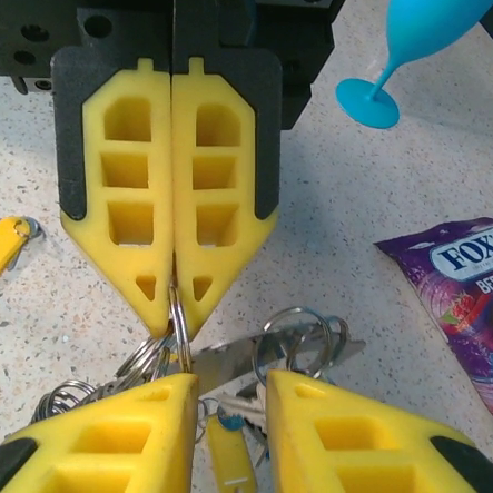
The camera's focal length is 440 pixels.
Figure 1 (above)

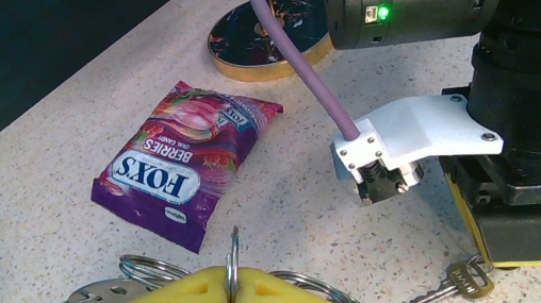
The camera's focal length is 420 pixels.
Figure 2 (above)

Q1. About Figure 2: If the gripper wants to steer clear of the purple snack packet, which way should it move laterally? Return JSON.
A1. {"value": "right"}

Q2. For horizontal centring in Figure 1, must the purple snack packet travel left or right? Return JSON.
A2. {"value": "left"}

